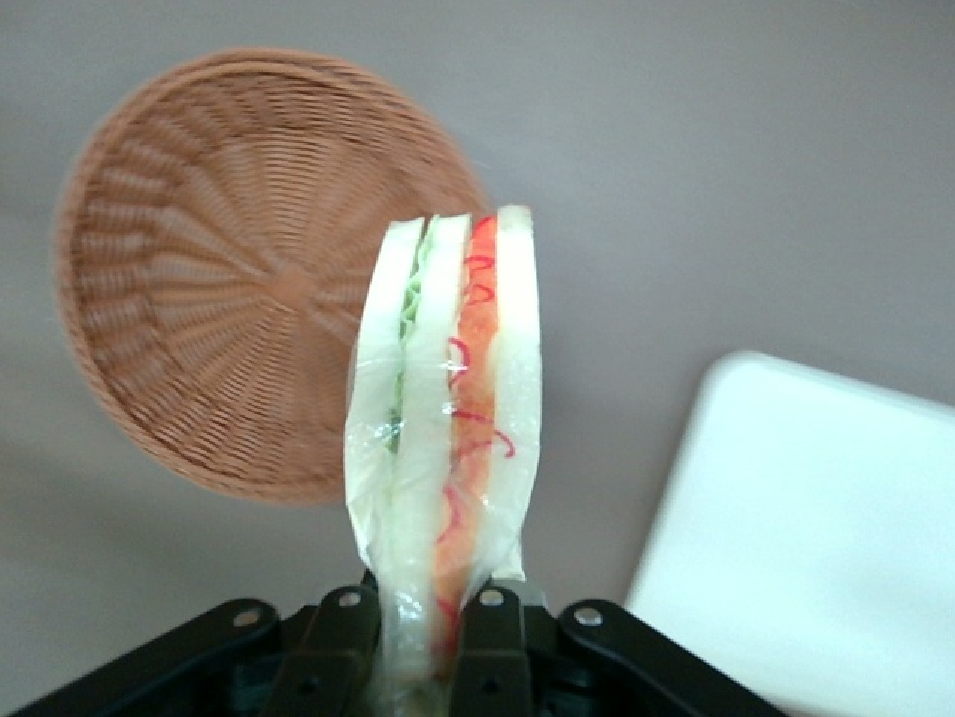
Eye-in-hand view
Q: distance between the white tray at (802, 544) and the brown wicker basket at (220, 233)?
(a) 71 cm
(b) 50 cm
b
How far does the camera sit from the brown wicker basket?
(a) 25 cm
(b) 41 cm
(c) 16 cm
b
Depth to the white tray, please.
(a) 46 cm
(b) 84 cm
a
